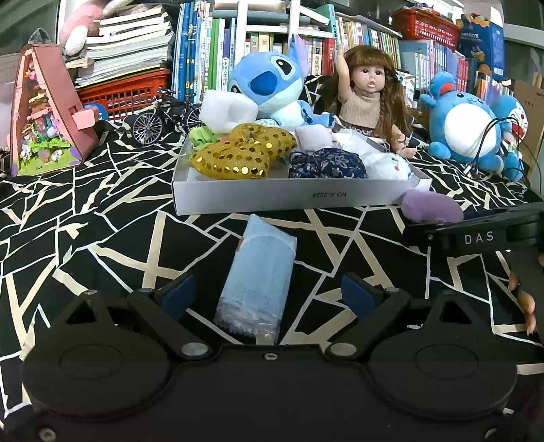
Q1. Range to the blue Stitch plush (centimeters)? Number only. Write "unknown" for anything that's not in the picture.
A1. 38.3

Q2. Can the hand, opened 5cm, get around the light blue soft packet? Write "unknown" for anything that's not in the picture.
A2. Yes.

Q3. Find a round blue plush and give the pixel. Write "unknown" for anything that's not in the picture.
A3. (x=466, y=133)

